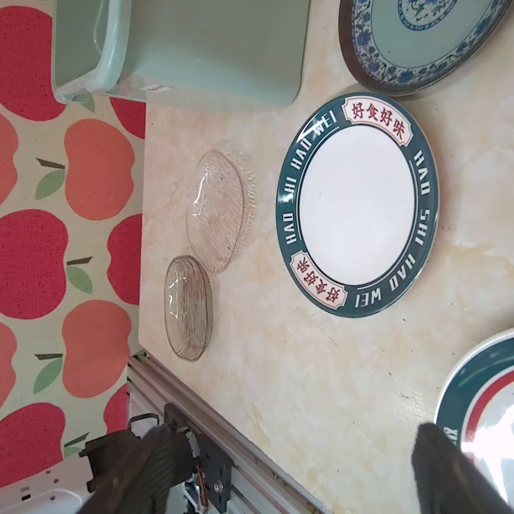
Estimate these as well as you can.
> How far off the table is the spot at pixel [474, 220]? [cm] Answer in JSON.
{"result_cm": 0.0}
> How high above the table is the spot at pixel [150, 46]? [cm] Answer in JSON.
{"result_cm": 16.3}
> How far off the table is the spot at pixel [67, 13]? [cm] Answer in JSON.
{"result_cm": 18.0}
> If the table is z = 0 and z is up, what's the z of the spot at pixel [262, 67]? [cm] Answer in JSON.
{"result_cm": 5.2}
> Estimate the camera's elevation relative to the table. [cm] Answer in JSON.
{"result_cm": 26.5}
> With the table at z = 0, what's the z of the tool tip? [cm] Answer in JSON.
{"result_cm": 20.3}
